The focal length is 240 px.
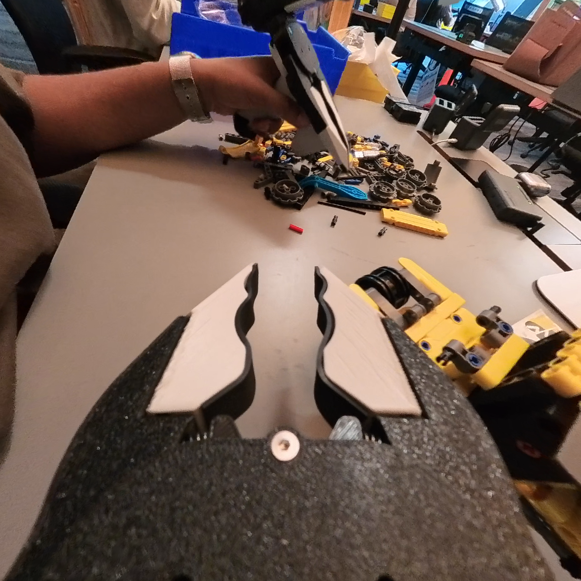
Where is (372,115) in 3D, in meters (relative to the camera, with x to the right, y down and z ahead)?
(0.193, -0.413, 0.574)

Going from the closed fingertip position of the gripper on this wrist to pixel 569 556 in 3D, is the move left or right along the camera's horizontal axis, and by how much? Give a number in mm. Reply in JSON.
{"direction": "right", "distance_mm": 121}

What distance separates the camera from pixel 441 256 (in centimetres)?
30.0

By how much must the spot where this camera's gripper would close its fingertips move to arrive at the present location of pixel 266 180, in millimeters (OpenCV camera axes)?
(-30, -127, 160)

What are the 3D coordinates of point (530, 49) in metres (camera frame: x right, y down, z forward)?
(1.385, -1.394, 1.408)

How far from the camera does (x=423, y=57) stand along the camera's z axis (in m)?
2.418

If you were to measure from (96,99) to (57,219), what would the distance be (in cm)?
15.3

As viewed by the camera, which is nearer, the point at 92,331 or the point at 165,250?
the point at 92,331

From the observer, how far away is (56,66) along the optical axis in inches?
28.77

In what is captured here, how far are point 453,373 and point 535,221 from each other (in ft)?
1.360

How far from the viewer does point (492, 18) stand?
352.3cm

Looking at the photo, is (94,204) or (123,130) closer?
(94,204)

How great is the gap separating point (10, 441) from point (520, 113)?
7.537 ft

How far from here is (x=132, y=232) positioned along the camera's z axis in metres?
0.230

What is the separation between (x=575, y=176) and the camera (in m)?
1.726

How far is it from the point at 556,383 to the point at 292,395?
13.3cm

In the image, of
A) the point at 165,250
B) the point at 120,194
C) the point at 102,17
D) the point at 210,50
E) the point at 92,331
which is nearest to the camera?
the point at 92,331

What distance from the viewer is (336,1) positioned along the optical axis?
0.676 meters

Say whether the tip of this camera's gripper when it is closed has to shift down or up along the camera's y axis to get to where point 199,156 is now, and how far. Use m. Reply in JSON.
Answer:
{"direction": "up", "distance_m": 0.166}

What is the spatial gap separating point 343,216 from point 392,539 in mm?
307

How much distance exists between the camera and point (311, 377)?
0.597 feet

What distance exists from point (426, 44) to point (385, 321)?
319.3 centimetres

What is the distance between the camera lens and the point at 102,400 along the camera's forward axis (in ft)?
0.214

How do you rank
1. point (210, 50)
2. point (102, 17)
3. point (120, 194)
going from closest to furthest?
point (120, 194) < point (210, 50) < point (102, 17)

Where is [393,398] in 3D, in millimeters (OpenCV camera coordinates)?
(28, 29, 66)

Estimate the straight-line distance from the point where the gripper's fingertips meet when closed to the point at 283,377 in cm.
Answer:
8.2

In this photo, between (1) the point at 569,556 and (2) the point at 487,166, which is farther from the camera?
(2) the point at 487,166
